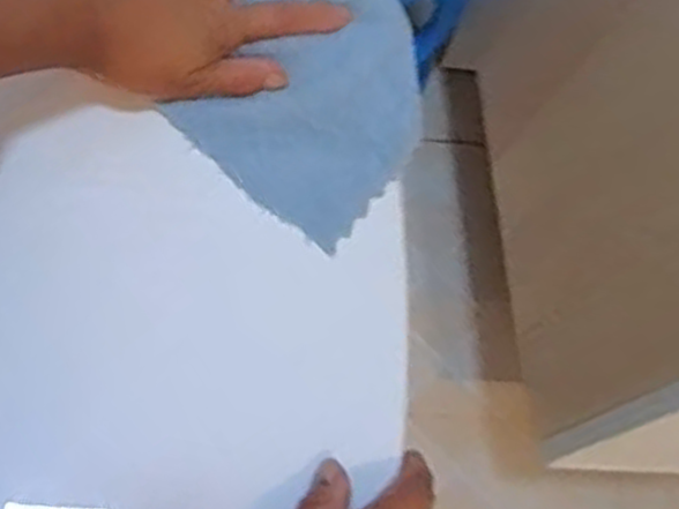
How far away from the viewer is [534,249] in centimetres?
77.1

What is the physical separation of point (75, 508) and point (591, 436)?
397mm

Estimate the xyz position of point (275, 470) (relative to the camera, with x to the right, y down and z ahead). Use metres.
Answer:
(-0.031, 0.097, 0.422)

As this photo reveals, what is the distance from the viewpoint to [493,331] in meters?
0.968

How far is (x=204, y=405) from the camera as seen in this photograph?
0.430 meters

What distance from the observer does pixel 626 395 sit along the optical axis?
65.1 centimetres

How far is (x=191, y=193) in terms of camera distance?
0.453 meters

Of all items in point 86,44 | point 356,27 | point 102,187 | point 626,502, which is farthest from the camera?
point 626,502

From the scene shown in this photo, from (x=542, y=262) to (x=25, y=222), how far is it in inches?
17.76

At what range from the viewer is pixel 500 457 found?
0.931 meters

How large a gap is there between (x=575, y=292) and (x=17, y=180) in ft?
1.443

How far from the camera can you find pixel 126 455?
0.418 m

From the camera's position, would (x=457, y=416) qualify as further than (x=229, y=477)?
Yes

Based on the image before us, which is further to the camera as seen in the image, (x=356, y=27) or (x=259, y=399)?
(x=356, y=27)

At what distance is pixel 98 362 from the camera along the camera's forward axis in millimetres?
429

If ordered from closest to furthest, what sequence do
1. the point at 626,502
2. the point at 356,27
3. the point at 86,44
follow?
the point at 86,44 < the point at 356,27 < the point at 626,502

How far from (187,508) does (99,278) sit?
0.115 m

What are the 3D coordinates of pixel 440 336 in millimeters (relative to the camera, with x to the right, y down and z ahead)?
(94, 79, 949)

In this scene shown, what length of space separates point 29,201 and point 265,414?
0.507 ft

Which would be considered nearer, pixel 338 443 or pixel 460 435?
pixel 338 443

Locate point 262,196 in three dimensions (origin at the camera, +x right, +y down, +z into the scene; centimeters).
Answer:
(-4.0, -2.9, 46.2)

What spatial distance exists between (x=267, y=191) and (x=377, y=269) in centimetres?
6.7

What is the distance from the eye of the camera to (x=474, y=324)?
96.7 centimetres
